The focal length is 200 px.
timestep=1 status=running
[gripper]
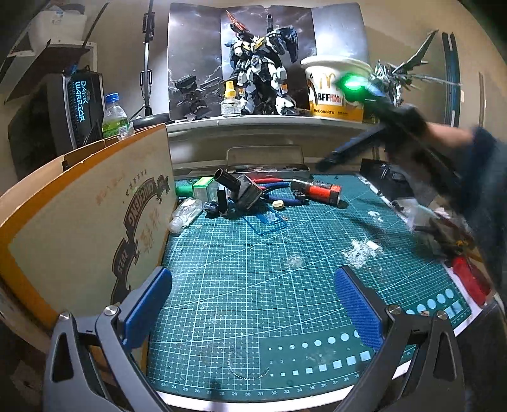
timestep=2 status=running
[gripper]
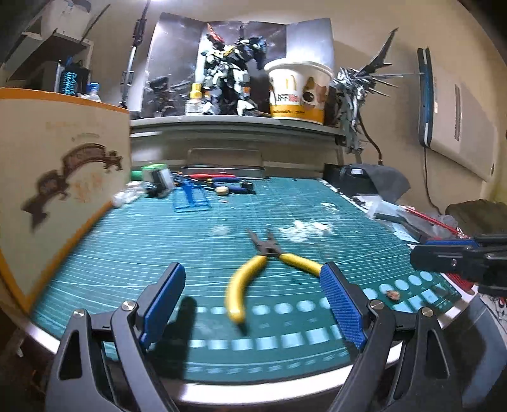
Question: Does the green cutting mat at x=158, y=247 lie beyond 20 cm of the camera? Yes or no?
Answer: No

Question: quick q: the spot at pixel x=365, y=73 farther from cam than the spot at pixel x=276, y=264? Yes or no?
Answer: Yes

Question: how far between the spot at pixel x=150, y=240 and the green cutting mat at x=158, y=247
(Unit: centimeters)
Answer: About 1.8 cm

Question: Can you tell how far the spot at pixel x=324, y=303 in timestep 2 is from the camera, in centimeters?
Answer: About 11.9 cm

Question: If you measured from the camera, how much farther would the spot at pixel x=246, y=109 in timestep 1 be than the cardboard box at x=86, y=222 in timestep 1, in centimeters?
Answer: About 36.4 cm

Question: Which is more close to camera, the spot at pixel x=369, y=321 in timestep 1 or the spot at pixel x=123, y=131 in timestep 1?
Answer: The spot at pixel x=369, y=321 in timestep 1

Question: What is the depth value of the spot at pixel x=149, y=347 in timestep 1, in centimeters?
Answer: About 13.1 cm

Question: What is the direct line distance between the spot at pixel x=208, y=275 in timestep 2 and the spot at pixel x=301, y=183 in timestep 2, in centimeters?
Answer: About 36.0 cm

